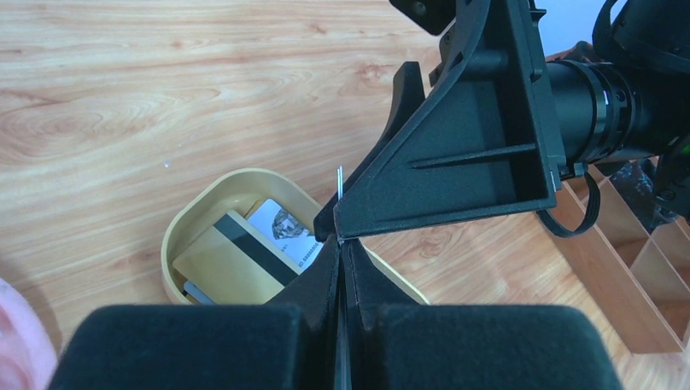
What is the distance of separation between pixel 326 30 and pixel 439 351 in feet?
1.363

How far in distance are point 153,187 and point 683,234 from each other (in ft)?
2.003

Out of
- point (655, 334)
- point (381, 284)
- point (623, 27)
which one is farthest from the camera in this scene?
point (655, 334)

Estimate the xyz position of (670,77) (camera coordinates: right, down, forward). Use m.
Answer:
(0.169, -0.061, 0.188)

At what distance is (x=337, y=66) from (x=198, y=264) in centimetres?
24.7

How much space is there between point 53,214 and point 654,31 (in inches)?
13.13

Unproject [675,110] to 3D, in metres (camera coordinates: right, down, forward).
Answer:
(0.172, -0.044, 0.189)

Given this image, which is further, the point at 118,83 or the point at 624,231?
the point at 624,231

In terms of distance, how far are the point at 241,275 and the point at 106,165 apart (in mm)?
117

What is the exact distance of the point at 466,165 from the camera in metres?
0.146

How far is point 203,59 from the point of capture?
314 millimetres

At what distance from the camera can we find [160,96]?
0.927ft

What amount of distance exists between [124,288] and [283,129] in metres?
0.171

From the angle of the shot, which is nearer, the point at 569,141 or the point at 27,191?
the point at 569,141

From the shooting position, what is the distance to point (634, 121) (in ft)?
0.599

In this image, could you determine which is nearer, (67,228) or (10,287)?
(10,287)

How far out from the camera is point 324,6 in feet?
1.361

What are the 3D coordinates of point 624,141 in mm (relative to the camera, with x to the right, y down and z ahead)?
(144, -28, 187)

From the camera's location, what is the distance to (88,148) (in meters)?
0.245

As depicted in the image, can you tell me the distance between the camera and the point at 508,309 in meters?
0.034

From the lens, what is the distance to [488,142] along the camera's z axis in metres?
0.149

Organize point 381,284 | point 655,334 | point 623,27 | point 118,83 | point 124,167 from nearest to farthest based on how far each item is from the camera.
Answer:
point 381,284 < point 623,27 < point 124,167 < point 118,83 < point 655,334

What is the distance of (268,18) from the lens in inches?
14.49
